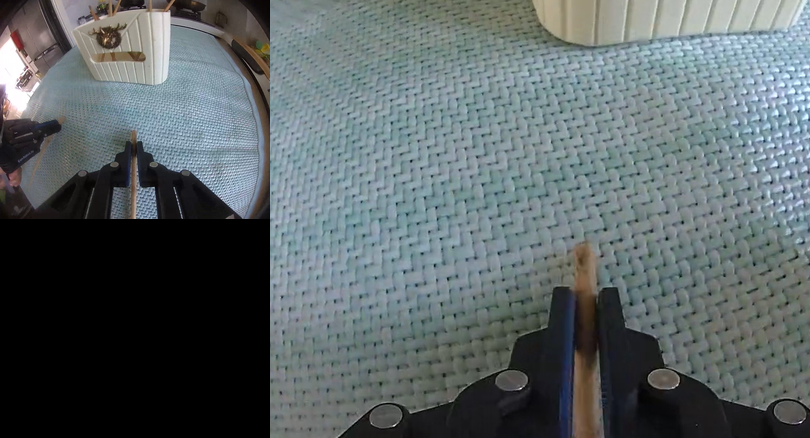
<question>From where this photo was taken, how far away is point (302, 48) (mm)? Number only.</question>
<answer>206</answer>
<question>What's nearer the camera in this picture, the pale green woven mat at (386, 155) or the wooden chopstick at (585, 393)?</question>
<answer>wooden chopstick</answer>
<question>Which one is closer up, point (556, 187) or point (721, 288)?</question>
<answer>point (721, 288)</answer>
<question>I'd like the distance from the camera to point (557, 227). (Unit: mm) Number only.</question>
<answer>144</answer>
